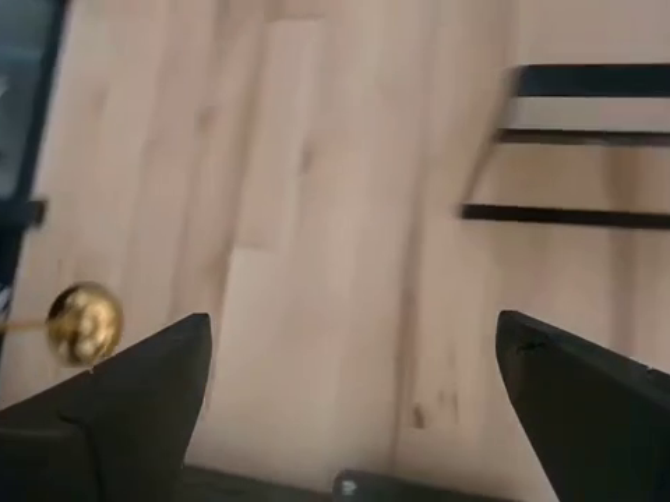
Could you estimate how far the gold holder at column 84, row 321 is from the camera?
Answer: 36.8 cm
Could you estimate how far the spot at column 130, row 70 is from the camera?
Answer: 39.4 cm
Could you estimate how far the spot at column 154, row 253 is from the camera?
Answer: 36.9 cm
Could you estimate how far the spot at column 646, row 91 is from the camera?
Answer: 30.3 cm
Could you estimate how far the spot at column 150, row 400 is from the camera?
Answer: 7.3 cm
Could you estimate how far the spot at column 582, row 99 is from the camera?
Answer: 31.7 cm
How far off is the spot at column 92, row 38 from whoever took this picture?
Answer: 40.4 cm
Quick one: depth of the spot at column 360, row 149?
Answer: 34.6 cm
